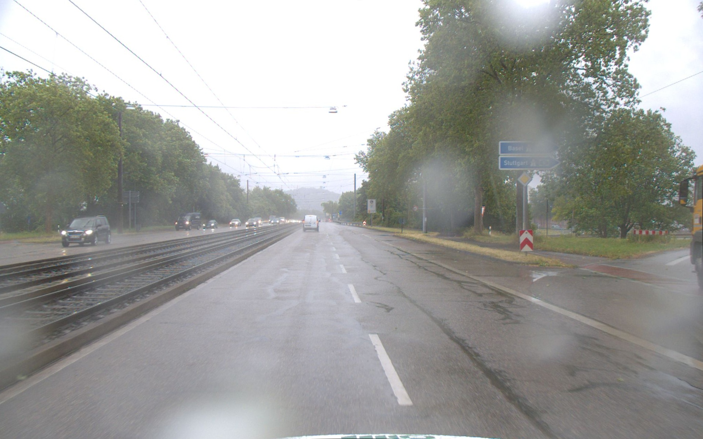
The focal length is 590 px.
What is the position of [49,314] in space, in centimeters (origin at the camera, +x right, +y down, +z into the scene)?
(-551, 169, 1061)

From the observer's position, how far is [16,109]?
4750cm

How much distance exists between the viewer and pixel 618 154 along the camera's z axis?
3678 centimetres

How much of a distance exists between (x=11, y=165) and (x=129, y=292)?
4166cm

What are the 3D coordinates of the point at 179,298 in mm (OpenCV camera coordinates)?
(-3398, 1508, 11293)

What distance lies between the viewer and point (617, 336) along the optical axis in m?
8.00

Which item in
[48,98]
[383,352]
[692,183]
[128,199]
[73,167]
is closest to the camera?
[383,352]

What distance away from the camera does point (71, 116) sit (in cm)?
4841

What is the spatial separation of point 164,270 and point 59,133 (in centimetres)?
3856

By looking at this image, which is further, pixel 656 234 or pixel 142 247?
pixel 656 234

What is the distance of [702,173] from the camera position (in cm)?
1498

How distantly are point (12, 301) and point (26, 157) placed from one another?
4613 centimetres

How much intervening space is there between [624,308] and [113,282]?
38.6ft

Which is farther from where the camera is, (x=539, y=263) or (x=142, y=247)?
(x=142, y=247)

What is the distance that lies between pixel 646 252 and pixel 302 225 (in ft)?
134

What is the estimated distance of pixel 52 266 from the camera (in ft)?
65.7

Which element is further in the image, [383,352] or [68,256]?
[68,256]

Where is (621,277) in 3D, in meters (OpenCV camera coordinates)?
(7.45, 1.64, 16.67)

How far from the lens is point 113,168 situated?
198 ft

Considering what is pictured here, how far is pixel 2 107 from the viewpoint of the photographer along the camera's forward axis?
4996 centimetres

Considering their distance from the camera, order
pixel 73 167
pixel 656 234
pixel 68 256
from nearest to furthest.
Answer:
pixel 68 256
pixel 656 234
pixel 73 167

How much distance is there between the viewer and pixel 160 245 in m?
33.5

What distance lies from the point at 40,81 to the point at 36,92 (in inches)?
174
